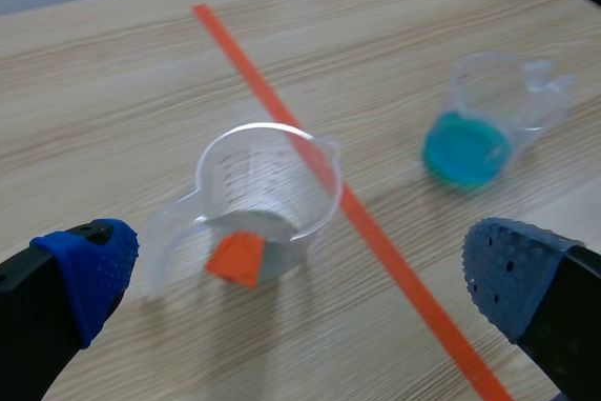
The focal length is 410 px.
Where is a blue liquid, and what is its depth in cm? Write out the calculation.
Location: (467, 151)
Opposite edges: (426, 138), (504, 164)
Apparent span = sqrt((504 - 426)^2 + (164 - 138)^2) = 82 px
Actual span ≈ 7.0 cm
Distance = focal length * actual span / apparent span = 410 * 7.0 / 82 = 35.0 cm
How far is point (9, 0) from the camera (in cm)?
92.6
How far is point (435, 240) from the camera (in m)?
0.35
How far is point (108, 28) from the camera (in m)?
0.48
